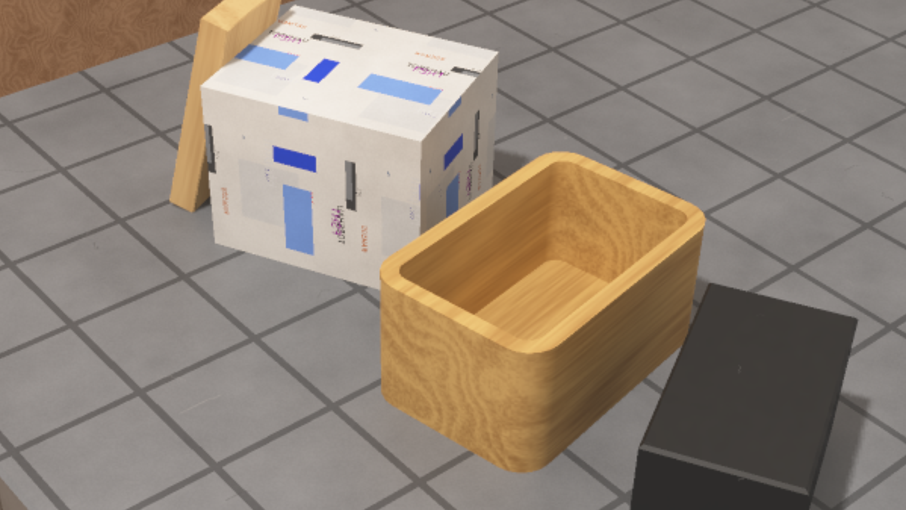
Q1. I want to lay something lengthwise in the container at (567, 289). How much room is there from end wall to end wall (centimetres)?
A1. 10.0

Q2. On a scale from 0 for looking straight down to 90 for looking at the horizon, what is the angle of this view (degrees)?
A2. 54

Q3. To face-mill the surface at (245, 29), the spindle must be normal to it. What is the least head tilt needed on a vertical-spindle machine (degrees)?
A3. 76

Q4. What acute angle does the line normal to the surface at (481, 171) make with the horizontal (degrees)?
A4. 0

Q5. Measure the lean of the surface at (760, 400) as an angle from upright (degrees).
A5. 90

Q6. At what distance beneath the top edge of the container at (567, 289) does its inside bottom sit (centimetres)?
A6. 4.8

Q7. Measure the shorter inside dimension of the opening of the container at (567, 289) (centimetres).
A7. 6.1

